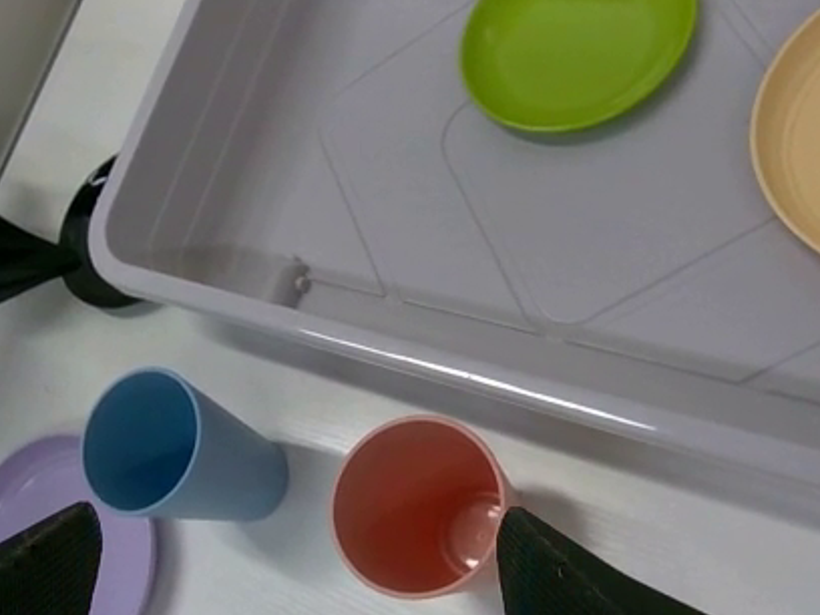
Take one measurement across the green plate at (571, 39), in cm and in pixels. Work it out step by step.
Real size ≈ 15.0 cm
Opposite edges: (463, 38), (690, 38)
Size in pixels = 690 - 463 = 227 px
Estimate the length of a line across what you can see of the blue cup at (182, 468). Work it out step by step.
Real size ≈ 12.7 cm
Opposite edges: (95, 406), (253, 519)
Size in pixels = √((253 - 95)² + (519 - 406)²) = 194 px
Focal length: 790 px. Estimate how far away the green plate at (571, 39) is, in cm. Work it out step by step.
Distance = focal length · real size / size in pixels = 790 · 15.0 / 227 = 52.2 cm
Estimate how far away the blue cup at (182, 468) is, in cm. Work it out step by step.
Distance = focal length · real size / size in pixels = 790 · 12.7 / 194 = 51.7 cm
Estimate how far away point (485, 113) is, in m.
0.527
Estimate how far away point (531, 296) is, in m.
0.499
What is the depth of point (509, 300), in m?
0.505
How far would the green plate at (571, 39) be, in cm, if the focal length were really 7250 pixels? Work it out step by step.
Distance = focal length · real size / size in pixels = 7250 · 15.0 / 227 = 479.1 cm
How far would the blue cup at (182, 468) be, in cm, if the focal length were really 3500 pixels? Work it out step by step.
Distance = focal length · real size / size in pixels = 3500 · 12.7 / 194 = 229.1 cm
